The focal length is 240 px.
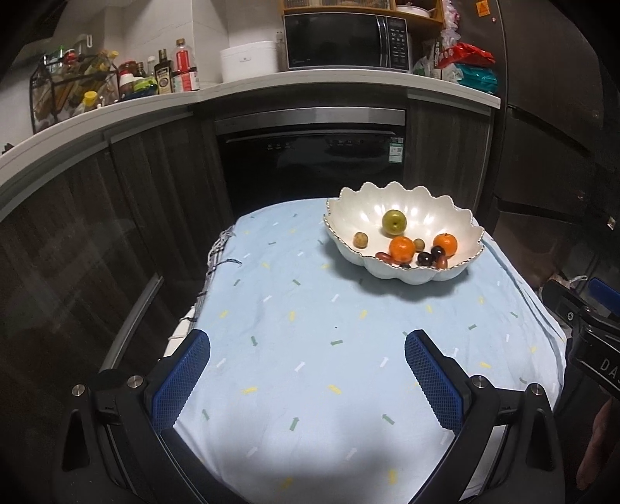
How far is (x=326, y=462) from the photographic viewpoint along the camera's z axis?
166 mm

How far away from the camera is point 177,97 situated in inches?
17.22

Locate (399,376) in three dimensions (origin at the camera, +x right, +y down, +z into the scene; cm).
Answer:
(10.4, 12.6, 23.1)

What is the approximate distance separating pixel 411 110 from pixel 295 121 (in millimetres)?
351

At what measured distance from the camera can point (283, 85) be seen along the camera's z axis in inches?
20.47

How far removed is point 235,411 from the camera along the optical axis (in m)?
0.211

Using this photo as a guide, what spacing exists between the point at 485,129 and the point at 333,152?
21.33 inches

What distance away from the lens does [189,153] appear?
577 millimetres

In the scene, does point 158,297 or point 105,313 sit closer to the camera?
point 105,313

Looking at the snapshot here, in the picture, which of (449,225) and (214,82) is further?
(214,82)

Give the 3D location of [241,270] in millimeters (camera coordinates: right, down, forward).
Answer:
(-110, 10, 389)

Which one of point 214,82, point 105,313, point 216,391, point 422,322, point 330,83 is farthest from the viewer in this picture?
point 214,82

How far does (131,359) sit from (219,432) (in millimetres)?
316

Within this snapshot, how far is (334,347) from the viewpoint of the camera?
0.272 meters

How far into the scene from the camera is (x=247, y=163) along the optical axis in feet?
2.297

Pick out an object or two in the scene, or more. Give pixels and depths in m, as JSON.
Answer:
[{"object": "light blue cloth", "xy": [310, 330], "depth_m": 0.295}, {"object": "white scalloped bowl", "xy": [426, 206], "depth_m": 0.448}, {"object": "green apple", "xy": [394, 222], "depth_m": 0.406}]

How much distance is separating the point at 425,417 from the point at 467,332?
137 mm

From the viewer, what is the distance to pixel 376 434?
184 millimetres
